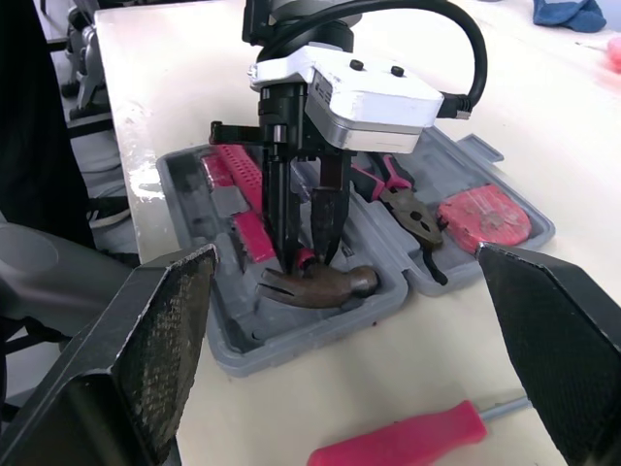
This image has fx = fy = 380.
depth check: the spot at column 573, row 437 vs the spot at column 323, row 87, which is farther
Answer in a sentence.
It's the spot at column 323, row 87.
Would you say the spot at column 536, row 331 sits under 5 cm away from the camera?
no
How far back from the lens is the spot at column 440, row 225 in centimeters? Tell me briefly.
27.1 cm.
